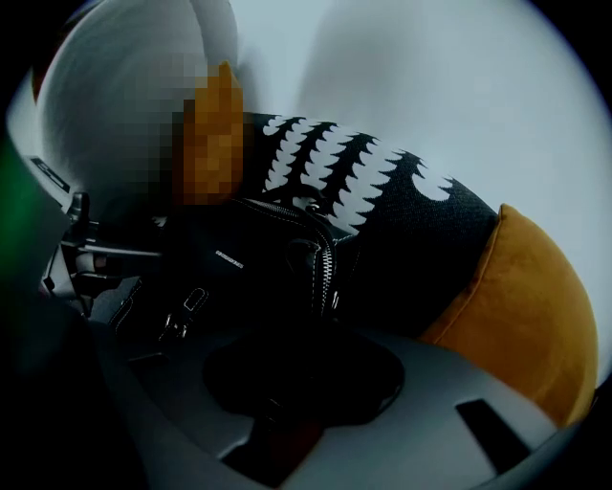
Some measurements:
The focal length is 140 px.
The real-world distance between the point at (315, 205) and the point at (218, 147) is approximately 18 cm.
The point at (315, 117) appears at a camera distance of 20 cm.
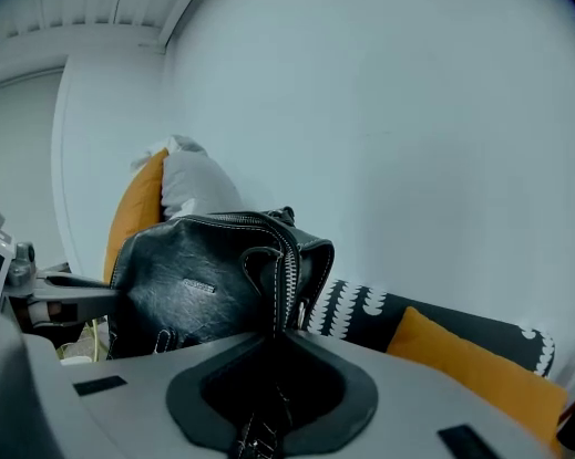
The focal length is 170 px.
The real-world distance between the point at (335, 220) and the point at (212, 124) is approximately 69 cm.
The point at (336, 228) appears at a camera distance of 42 cm.
